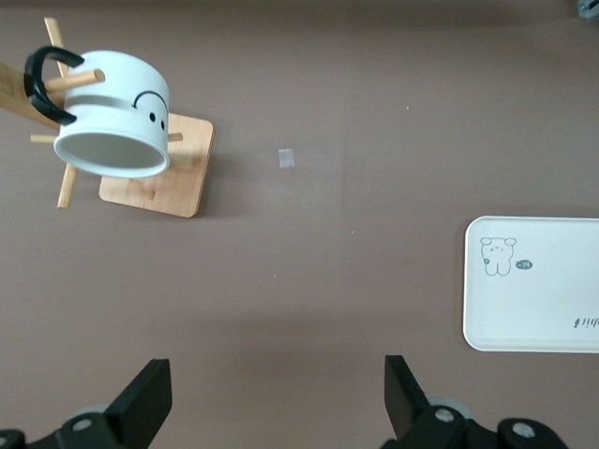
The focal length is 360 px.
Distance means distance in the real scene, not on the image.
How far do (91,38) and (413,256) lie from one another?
2.109ft

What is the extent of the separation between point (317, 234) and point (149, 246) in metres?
0.28

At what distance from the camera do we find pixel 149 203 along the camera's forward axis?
1.926ft

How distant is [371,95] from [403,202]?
0.18 metres

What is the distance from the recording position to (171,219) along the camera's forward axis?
1.957 feet

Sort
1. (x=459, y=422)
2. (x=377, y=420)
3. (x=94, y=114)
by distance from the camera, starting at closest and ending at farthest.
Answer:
(x=459, y=422)
(x=94, y=114)
(x=377, y=420)

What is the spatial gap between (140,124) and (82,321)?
1.414 feet

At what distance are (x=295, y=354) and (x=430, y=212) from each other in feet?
1.05

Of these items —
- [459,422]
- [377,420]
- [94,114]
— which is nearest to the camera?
[459,422]

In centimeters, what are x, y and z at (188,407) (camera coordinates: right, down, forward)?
(-18.1, 30.0, 59.1)

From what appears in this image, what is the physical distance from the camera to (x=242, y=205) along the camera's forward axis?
0.60m

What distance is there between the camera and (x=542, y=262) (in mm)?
589

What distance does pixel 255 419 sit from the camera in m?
0.59

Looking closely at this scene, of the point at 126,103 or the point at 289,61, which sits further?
the point at 289,61

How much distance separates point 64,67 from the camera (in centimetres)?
34.9

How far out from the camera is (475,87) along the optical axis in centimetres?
59.6

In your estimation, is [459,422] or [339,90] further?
[339,90]

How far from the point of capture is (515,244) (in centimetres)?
59.0

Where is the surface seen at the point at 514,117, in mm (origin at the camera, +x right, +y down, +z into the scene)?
(356, -177, 595)

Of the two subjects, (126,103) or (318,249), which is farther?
(318,249)

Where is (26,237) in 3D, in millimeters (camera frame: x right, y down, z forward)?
(-449, 22, 597)

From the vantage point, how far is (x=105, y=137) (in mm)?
345

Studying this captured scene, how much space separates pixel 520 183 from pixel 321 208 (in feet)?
1.09
